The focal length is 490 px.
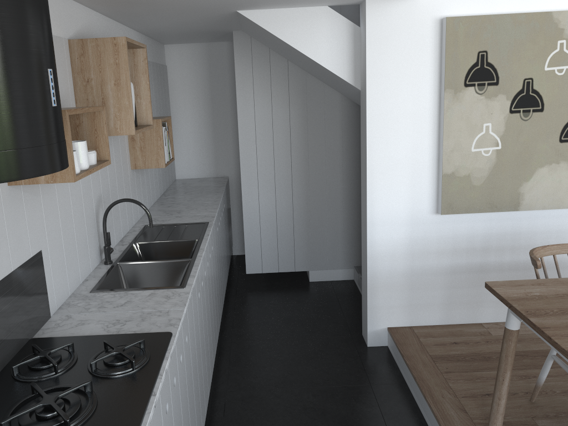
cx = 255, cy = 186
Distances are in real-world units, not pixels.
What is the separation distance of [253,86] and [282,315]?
6.37 feet

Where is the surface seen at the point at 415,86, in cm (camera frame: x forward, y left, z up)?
(306, -100, 62)

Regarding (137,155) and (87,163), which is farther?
(137,155)

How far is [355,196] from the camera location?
14.5ft

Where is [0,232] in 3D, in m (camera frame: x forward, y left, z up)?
(1.71, 0.89, -0.16)

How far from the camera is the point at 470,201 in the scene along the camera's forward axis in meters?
3.14

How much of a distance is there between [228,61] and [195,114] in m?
0.64

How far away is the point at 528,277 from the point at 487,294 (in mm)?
289

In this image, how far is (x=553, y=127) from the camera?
3.05 m

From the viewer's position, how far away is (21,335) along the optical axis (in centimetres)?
182

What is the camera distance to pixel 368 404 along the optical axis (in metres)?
2.79

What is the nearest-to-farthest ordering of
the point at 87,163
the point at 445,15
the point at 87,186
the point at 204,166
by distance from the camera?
the point at 87,163
the point at 87,186
the point at 445,15
the point at 204,166

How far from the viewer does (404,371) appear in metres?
3.02

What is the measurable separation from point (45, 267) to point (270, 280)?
2.88 m

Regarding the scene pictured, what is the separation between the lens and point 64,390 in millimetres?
1539

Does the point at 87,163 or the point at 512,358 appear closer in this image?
the point at 87,163

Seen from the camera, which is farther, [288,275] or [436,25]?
[288,275]

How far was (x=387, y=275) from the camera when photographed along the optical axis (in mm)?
3303

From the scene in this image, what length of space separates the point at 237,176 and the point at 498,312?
285cm

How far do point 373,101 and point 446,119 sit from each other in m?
0.46

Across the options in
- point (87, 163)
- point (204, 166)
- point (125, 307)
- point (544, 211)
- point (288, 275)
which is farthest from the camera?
point (204, 166)

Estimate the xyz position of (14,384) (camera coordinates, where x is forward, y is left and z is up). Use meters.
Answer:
(1.59, 0.78, -0.64)

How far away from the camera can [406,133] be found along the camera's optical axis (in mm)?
3117
